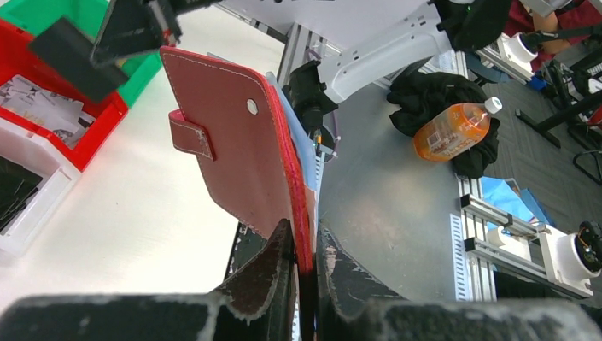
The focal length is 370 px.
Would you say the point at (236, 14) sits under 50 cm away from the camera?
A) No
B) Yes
A
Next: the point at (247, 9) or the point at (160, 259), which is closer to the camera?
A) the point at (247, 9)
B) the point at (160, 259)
B
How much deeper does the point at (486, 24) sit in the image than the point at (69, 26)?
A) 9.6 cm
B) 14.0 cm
A
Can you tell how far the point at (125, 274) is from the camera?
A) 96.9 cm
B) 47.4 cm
B
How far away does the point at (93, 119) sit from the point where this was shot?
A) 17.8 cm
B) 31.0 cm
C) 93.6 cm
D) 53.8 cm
D
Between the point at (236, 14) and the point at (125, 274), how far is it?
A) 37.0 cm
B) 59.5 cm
B
